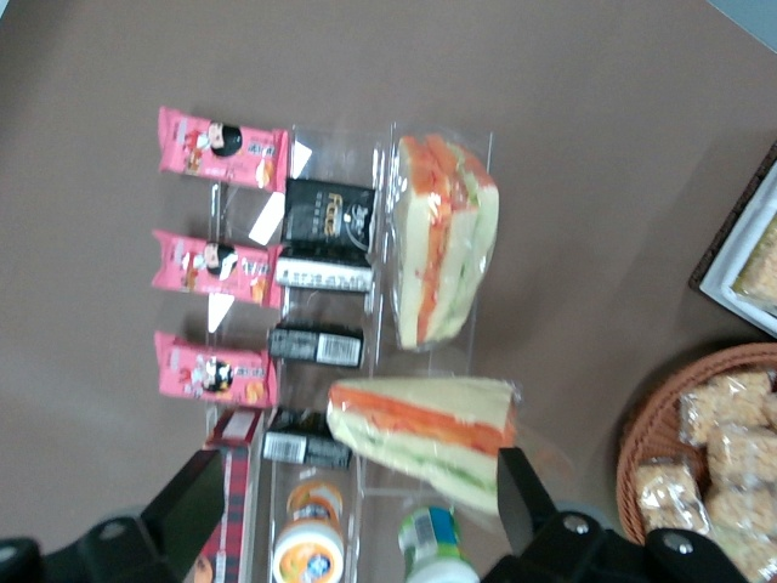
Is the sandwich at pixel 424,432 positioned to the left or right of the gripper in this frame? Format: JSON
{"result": "right"}
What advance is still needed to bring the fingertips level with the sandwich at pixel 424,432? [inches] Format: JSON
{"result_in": 5.5}
